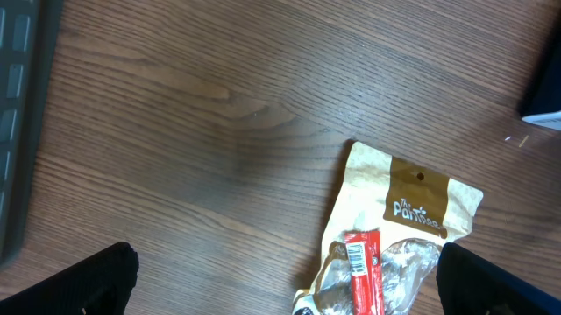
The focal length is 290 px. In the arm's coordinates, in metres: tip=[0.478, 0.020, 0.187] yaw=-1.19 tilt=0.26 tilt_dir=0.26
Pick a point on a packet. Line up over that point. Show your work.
Packet: at (401, 200)
Spot straight below the gripper: (275, 154)
Gap right in the picture ≈ 0.118 m
Gap up in the picture ≈ -0.039 m
Picture right, in the arm's axes = (cos(yaw), sin(yaw)) = (cos(-1.19), sin(-1.19)) = (0.372, -0.928)
Picture up, in the arm's axes = (-sin(yaw), cos(yaw)) = (0.928, 0.372)
Move = gap right × picture right + gap up × picture up = 0.118 × (0.372, -0.928) + (-0.039) × (0.928, 0.372) = (0.008, -0.124) m
Target = tip + move = (0.478, 0.020) + (0.008, -0.124) = (0.486, -0.104) m
Length of the move = √(0.008² + (-0.124)²) = 0.124 m
Lined up before moving (within 0.02 m)? 0.124 ≥ 0.02, so no
